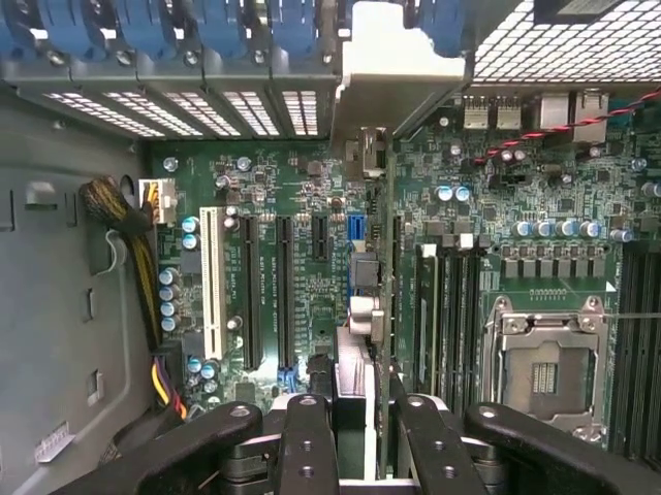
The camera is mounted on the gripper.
The range from the camera to the blue slot clips at (x=208, y=25) is 109 millimeters.
In this photo, of the spot at pixel (x=102, y=24) and the spot at pixel (x=499, y=220), the more distant one is the spot at pixel (x=499, y=220).
The depth of the motherboard at (x=516, y=186) is 235 millimeters.
